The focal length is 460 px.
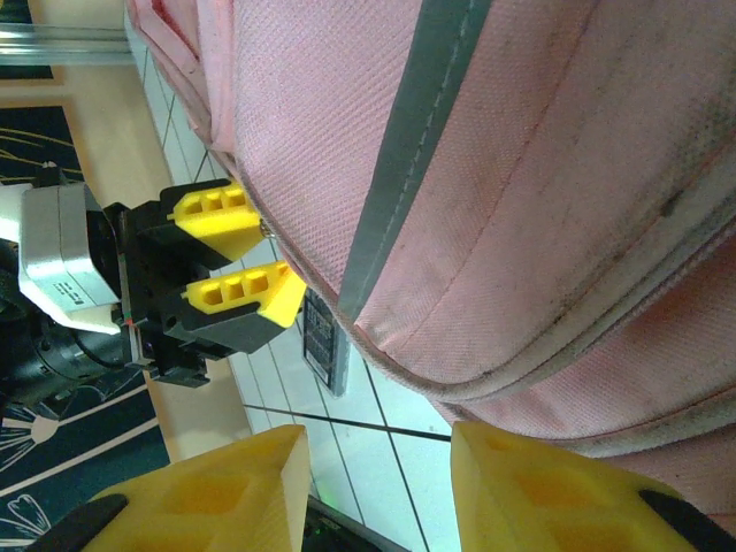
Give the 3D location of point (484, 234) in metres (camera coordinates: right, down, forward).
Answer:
(0.027, -0.011, 0.103)

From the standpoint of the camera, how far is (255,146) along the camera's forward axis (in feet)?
0.531

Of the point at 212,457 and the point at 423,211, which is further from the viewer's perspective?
the point at 423,211

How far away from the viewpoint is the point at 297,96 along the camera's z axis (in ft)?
0.449

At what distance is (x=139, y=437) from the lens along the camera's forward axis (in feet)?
2.188

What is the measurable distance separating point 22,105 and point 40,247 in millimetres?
691

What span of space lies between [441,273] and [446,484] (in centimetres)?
20.4

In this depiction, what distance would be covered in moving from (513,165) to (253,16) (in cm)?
9.5

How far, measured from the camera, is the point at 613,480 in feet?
0.215

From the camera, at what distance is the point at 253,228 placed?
264mm

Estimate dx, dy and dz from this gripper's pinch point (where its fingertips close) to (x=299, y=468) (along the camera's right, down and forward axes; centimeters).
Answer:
(-1.5, 0.1, -0.7)

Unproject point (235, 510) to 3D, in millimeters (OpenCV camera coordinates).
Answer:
(-18, 31, 61)

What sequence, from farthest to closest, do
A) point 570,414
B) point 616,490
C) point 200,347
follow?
1. point 200,347
2. point 570,414
3. point 616,490

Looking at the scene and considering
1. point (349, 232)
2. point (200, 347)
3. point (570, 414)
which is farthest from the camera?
point (200, 347)

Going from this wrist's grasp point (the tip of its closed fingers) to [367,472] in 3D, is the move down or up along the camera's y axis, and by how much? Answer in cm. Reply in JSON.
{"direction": "down", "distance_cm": 11.9}

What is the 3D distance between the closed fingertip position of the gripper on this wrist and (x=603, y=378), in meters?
0.051

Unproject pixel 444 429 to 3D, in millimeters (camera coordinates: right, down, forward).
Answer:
(44, 85, 260)

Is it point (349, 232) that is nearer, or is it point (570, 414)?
point (570, 414)

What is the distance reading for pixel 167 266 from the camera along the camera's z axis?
0.840ft

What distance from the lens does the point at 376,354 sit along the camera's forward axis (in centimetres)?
14.3

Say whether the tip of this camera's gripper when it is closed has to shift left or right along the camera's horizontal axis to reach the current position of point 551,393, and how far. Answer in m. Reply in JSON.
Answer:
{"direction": "right", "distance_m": 0.042}

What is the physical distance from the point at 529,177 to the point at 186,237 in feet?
0.695

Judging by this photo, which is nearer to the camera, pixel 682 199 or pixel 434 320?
pixel 682 199

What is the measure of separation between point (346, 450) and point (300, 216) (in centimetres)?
28.2

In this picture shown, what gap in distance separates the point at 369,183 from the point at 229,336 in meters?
0.139

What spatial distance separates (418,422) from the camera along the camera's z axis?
28.1cm

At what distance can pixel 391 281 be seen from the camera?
127 mm
